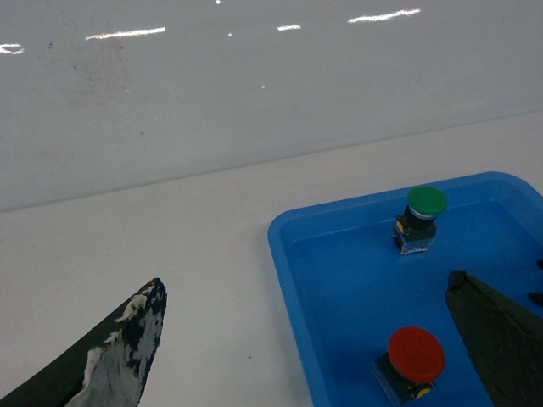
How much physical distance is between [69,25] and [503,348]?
487 millimetres

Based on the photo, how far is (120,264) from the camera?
0.392 metres

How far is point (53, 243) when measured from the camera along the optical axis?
16.39 inches

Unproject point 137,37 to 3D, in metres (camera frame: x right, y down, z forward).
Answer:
(-0.171, -0.210, 0.405)

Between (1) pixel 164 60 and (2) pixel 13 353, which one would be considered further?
(1) pixel 164 60

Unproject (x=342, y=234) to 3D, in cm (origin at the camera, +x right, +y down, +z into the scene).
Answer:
(7.3, 2.5, 40.6)

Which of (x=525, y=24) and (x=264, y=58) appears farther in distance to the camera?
(x=525, y=24)

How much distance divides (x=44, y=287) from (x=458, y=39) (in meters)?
0.636

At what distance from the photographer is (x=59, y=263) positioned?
0.396 m

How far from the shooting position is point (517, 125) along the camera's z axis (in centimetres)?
55.9

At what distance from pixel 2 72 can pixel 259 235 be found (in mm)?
352

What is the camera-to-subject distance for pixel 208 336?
1.083 feet

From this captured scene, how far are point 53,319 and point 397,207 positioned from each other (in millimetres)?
396

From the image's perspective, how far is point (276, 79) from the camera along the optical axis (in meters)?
0.469

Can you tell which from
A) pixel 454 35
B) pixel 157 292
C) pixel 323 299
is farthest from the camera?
pixel 454 35

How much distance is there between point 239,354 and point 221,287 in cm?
7.5

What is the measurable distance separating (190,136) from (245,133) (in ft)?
0.258

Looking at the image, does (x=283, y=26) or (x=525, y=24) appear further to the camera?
(x=525, y=24)

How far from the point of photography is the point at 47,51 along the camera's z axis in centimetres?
39.3

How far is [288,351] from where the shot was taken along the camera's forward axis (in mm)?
318

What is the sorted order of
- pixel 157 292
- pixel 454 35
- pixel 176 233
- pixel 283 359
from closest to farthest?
pixel 157 292
pixel 283 359
pixel 176 233
pixel 454 35

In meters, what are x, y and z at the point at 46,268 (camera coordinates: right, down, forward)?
(-0.270, 0.064, 0.391)

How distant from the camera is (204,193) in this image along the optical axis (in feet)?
1.536
